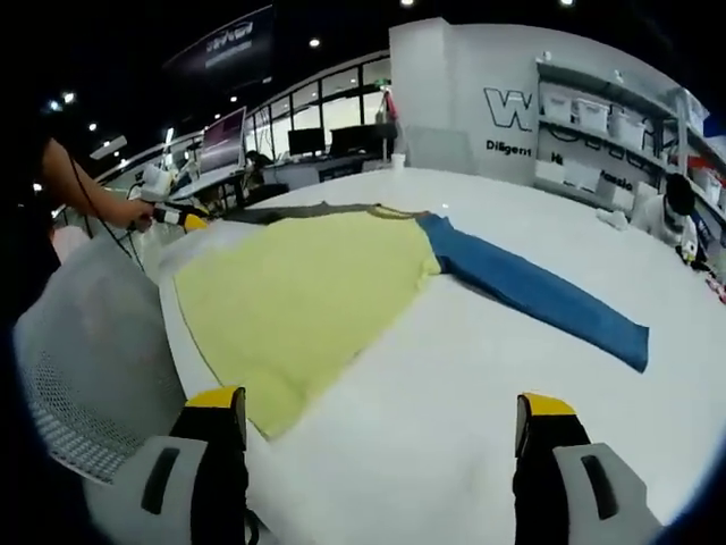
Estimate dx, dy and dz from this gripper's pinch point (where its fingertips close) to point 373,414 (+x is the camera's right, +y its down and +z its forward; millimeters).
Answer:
(-13, 32, 16)

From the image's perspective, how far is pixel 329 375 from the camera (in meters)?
0.171

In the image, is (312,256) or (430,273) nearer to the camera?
(430,273)

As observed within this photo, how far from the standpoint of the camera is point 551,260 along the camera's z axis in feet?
0.998

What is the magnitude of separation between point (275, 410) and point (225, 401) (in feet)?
0.253

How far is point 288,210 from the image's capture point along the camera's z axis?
0.572 meters

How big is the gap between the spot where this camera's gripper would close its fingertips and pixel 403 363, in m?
0.053

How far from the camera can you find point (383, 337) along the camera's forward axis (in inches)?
8.05

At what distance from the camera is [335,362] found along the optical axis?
181 millimetres

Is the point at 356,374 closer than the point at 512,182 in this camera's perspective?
Yes

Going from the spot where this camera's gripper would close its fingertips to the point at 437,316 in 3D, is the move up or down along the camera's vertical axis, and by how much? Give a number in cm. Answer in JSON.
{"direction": "up", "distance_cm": 2.5}

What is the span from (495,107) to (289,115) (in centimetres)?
431.7

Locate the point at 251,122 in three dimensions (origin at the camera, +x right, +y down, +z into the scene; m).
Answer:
(-3.439, -4.459, 4.812)

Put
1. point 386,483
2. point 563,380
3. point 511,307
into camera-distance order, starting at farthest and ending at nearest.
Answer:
point 511,307, point 563,380, point 386,483

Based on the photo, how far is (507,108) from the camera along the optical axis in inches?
67.99

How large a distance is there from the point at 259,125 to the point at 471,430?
6969 mm

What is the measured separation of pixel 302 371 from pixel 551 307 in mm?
258

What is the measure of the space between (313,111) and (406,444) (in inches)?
203.81

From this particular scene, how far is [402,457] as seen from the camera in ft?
0.385

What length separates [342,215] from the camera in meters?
0.486

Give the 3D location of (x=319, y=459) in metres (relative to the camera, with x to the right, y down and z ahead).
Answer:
(-0.035, 0.108, 0.116)

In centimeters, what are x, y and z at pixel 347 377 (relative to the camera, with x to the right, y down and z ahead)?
(-2.2, 7.0, 17.1)

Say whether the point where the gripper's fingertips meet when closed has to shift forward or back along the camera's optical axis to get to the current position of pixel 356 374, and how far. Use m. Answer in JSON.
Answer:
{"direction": "forward", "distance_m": 0.045}

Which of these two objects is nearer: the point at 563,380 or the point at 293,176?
the point at 563,380

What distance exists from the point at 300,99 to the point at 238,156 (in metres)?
4.708

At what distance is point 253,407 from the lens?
144 mm

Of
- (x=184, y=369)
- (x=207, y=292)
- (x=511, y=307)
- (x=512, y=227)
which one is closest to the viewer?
(x=184, y=369)
